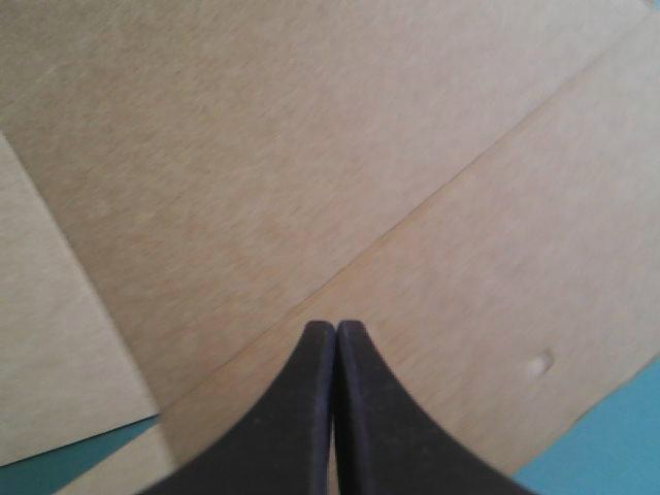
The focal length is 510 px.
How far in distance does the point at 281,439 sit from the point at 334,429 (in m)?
0.040

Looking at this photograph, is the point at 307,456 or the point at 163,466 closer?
the point at 307,456

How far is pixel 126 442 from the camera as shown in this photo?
0.741 feet

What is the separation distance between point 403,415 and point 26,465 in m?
0.213

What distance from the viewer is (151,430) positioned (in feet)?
0.747

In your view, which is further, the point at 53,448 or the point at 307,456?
the point at 53,448

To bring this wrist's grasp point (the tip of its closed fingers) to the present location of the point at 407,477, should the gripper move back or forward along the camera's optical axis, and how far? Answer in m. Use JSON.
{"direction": "back", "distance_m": 0.060}

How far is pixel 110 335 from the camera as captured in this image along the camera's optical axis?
0.805 feet

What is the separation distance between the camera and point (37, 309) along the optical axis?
0.248 meters

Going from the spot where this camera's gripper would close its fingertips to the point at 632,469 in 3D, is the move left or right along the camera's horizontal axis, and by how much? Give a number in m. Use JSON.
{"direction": "right", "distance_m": 0.141}

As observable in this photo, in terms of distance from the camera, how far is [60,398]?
0.761 feet

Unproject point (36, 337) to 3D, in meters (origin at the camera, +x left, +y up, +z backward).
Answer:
(0.138, -0.054, -0.243)

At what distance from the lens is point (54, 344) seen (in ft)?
0.794

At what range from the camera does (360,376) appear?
9.2 cm

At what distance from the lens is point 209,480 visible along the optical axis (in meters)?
0.061

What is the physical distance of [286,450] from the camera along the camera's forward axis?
0.069m

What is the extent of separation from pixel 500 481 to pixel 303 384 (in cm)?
3.7

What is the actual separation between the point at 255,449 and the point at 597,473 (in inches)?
9.17

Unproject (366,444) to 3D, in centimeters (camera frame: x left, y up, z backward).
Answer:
(-0.5, -3.1, -7.1)

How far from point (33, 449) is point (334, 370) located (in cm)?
19.1

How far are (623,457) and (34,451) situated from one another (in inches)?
10.54

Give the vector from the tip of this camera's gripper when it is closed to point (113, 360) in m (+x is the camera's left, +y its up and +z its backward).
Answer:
(0.102, -0.032, -0.118)

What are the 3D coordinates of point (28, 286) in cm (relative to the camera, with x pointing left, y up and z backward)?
(14.8, -3.1, -25.3)

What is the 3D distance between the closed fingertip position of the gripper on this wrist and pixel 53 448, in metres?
0.170
